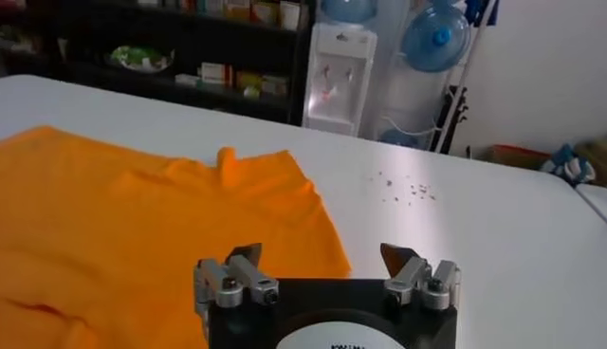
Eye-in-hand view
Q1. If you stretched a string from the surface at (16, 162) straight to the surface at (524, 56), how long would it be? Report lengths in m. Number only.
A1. 2.066

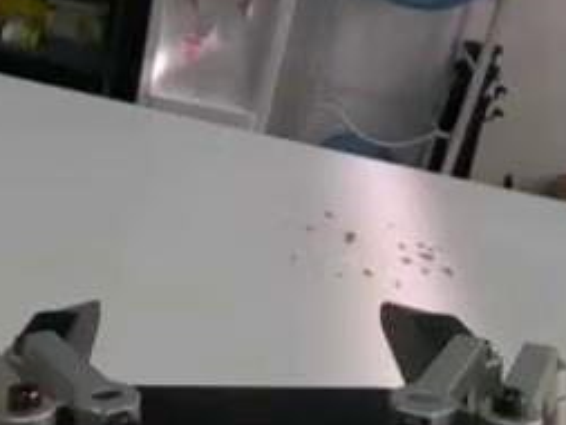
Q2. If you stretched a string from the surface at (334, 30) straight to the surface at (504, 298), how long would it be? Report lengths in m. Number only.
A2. 1.408

